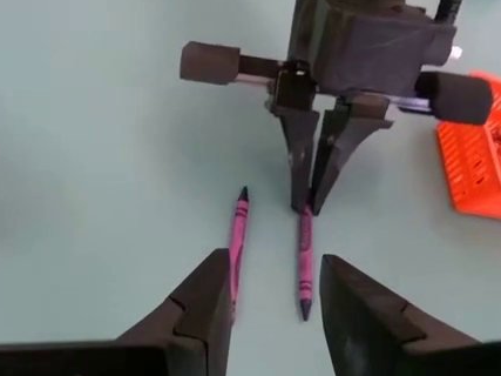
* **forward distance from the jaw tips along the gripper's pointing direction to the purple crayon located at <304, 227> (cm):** 14.5
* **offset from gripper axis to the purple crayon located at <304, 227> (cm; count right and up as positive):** [3.0, -5.1]
